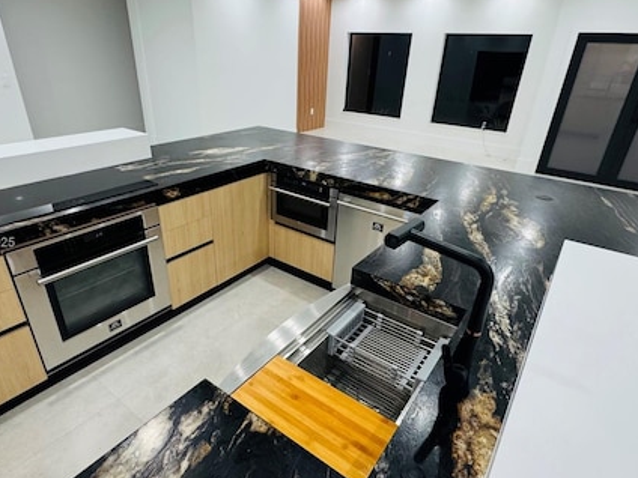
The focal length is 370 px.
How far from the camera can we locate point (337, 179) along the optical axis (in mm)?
2297

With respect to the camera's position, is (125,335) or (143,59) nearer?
(125,335)

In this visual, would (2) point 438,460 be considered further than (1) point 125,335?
No

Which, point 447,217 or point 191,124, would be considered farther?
point 191,124

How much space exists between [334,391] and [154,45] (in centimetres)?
560

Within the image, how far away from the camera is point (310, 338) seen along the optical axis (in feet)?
4.26

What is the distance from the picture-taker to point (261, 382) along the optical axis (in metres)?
1.07

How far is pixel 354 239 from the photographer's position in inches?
96.0

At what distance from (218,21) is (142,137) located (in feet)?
11.0

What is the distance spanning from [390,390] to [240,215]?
1624 mm

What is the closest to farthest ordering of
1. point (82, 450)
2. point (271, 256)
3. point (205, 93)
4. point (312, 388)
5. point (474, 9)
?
point (312, 388) → point (82, 450) → point (271, 256) → point (205, 93) → point (474, 9)

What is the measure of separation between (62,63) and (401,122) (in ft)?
18.8

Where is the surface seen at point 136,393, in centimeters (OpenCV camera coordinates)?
(-97, 81, 192)

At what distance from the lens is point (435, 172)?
2.48 metres

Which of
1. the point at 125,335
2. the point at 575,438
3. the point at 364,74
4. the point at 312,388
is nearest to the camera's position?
the point at 575,438

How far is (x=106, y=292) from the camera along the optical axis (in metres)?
1.97

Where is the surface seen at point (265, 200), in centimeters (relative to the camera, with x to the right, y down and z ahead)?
(-40, -28, 272)

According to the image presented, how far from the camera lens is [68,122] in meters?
5.51

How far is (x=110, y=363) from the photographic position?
2.07m

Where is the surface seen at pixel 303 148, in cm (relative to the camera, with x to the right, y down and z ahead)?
(-13, -71, 295)

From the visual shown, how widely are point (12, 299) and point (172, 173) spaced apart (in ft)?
3.37

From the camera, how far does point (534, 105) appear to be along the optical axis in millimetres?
5502

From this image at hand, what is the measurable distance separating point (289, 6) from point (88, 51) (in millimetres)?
3122
